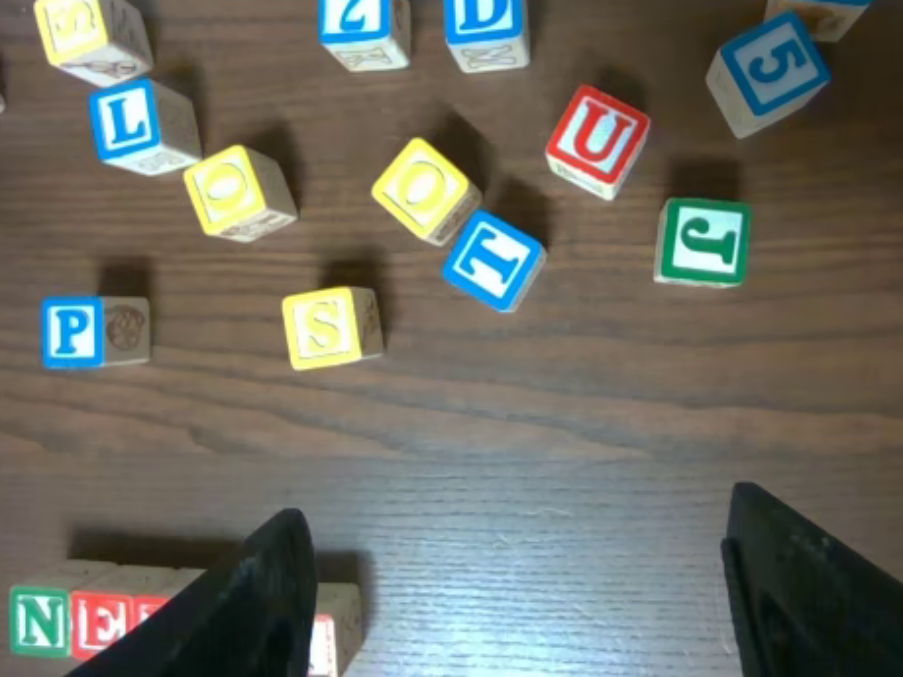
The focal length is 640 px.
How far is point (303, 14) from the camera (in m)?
0.287
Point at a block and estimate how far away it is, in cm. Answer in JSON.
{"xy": [595, 146], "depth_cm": 23.8}
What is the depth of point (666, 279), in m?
0.236
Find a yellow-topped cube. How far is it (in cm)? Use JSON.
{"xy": [424, 193], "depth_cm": 24.8}
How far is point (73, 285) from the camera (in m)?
0.306
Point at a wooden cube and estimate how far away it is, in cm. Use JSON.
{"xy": [95, 36], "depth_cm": 27.0}
